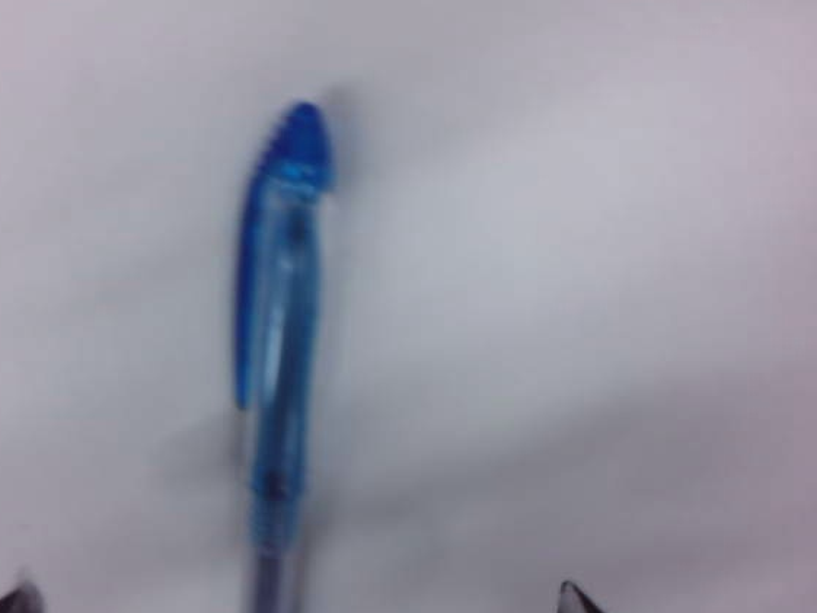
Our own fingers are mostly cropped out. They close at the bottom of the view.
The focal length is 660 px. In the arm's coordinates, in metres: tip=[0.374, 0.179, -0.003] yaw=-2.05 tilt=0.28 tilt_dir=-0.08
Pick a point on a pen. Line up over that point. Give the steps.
Pen: pixel (278, 256)
Spot straight below the gripper: (339, 464)
Offset right in the image ≈ -0.010 m
Offset up in the image ≈ 0.042 m
Image right, in the arm's axes = (cos(yaw), sin(yaw)) = (cos(-2.05), sin(-2.05)) = (-0.461, -0.887)
Image up, in the arm's axes = (-sin(yaw), cos(yaw)) = (0.887, -0.461)
Move = offset right × image right + offset up × image up = -0.010 × (-0.461, -0.887) + 0.042 × (0.887, -0.461) = (0.042, -0.010) m
Target = tip + move = (0.374, 0.179) + (0.042, -0.010) = (0.416, 0.169) m
Length of the move = √(0.042² + (-0.010)²) = 0.043 m
Lined up already (within 0.02 m)? 0.043 ≥ 0.02, so no
